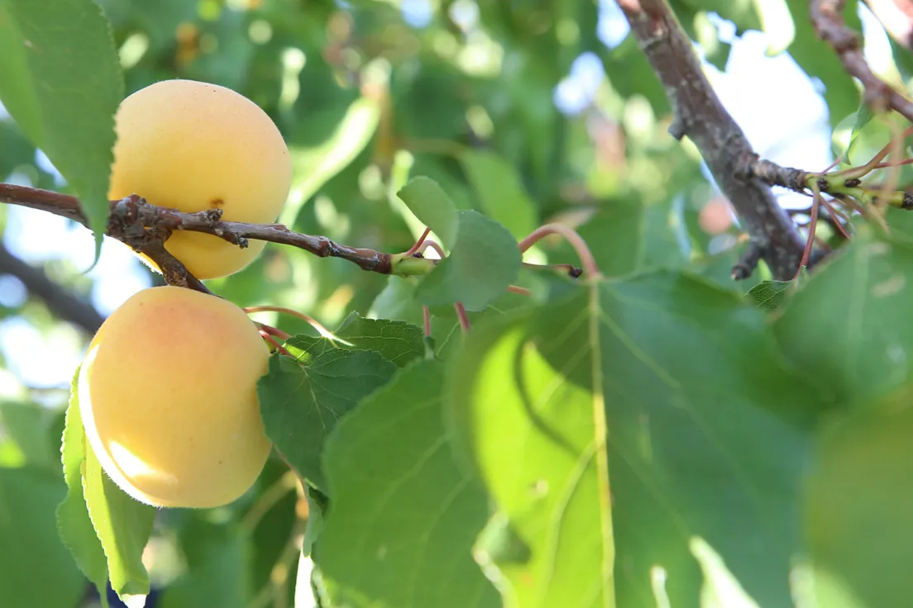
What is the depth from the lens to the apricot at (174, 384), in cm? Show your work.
Edges: (174, 286), (174, 508)
Real size across the view ≈ 4.6 cm
Size in pixels = 508 − 286 = 222 px
Focal length ≈ 2530 px
Distance = focal length × real size ÷ size in pixels = 2530 × 4.6 ÷ 222 = 52.4 cm
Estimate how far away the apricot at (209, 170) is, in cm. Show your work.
Edges: (199, 82), (199, 279)
Real size across the view ≈ 4.2 cm
Size in pixels = 279 − 82 = 197 px
Distance = focal length × real size ÷ size in pixels = 2530 × 4.2 ÷ 197 = 53.9 cm
